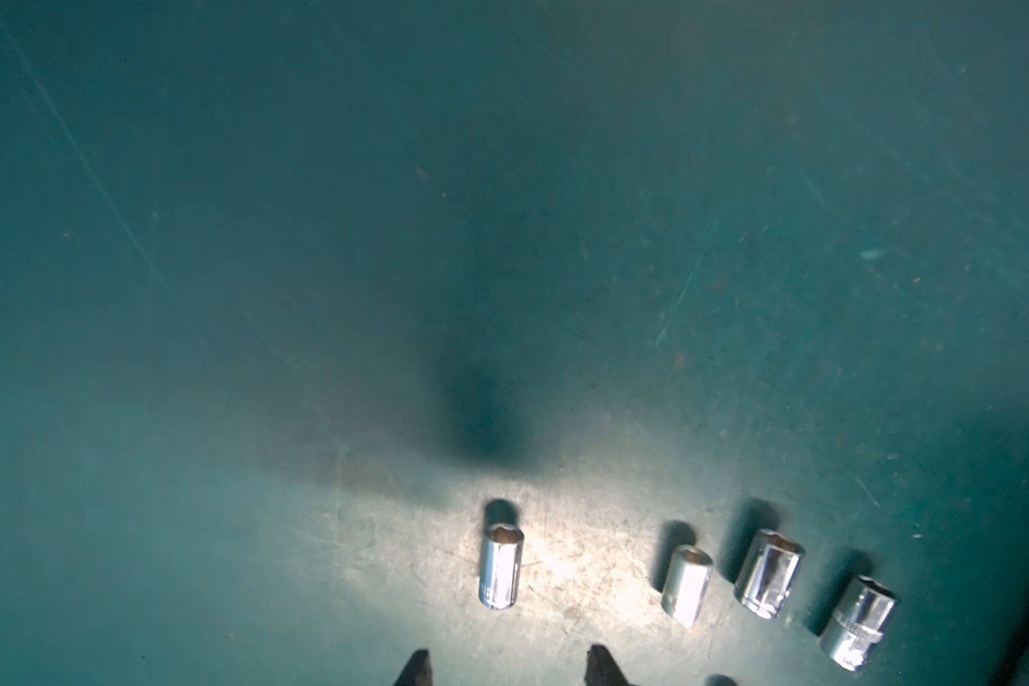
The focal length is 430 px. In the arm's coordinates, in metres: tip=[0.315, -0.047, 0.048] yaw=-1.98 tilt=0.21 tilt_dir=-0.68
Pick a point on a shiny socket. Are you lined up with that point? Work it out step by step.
Shiny socket: pixel (501, 547)
Where the gripper would land: (507, 561)
Gap right in the image ~ -0.001 m
Gap up in the image ~ 0.004 m
Image right, in the arm's axes = (cos(yaw), sin(yaw)) = (cos(-1.98), sin(-1.98)) = (-0.398, -0.917)
Image up, in the arm's axes = (-sin(yaw), cos(yaw)) = (0.917, -0.398)
Move = gap right * image right + gap up * image up = -0.001 * (-0.398, -0.917) + 0.004 * (0.917, -0.398) = (0.004, -0.001) m
Target = tip + move = (0.315, -0.047) + (0.004, -0.001) = (0.319, -0.048) m
Distance to move = sqrt(0.004**2 + (-0.001)**2) = 0.004 m
Lined up (within 0.02 m)? 0.004 < 0.02, so yes
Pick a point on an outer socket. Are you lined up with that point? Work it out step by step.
Outer socket: pixel (766, 574)
Where the gripper would land: (507, 561)
Gap right in the image ~ 0.075 m
Gap up in the image ~ -0.007 m
Image right, in the arm's axes = (cos(yaw), sin(yaw)) = (cos(-1.98), sin(-1.98)) = (-0.398, -0.917)
Image up, in the arm's axes = (-sin(yaw), cos(yaw)) = (0.917, -0.398)
Move = gap right * image right + gap up * image up = 0.075 * (-0.398, -0.917) + (-0.007) * (0.917, -0.398) = (-0.036, -0.066) m
Target = tip + move = (0.315, -0.047) + (-0.036, -0.066) = (0.279, -0.113) m
Distance to move = sqrt((-0.036)**2 + (-0.066)**2) = 0.075 m
Lined up (within 0.02 m)? 0.075 >= 0.02, so no
